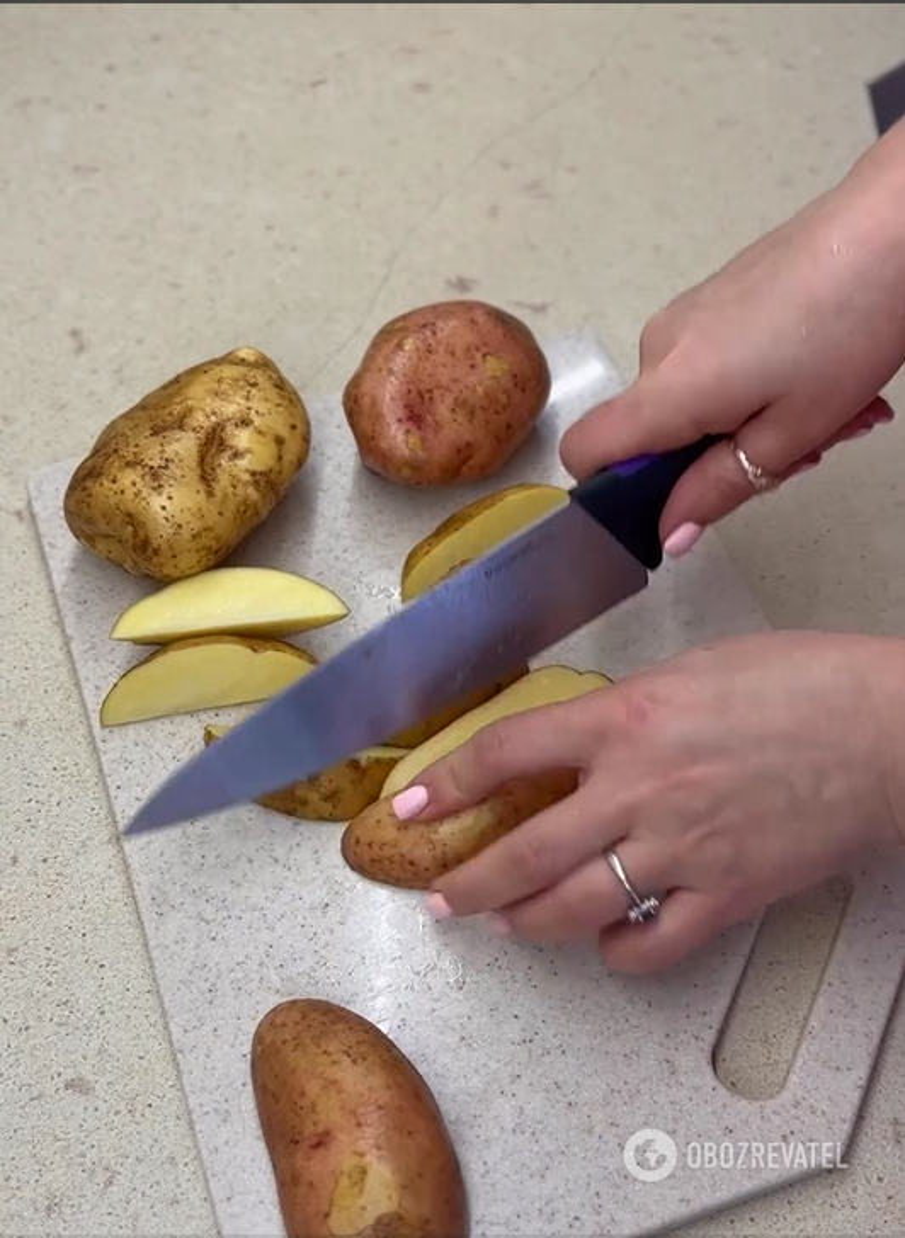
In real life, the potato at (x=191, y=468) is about 95 millimetres long.
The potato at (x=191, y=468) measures 63 millimetres across.
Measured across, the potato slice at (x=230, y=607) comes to 24 millimetres.
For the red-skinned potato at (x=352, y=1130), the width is 55 millimetres.
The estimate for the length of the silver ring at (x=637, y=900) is 26 millimetres.
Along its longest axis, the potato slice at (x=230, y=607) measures 82 millimetres.
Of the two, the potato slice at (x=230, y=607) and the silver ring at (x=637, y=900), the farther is the potato slice.
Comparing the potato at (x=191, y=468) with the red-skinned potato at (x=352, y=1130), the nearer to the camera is the red-skinned potato.
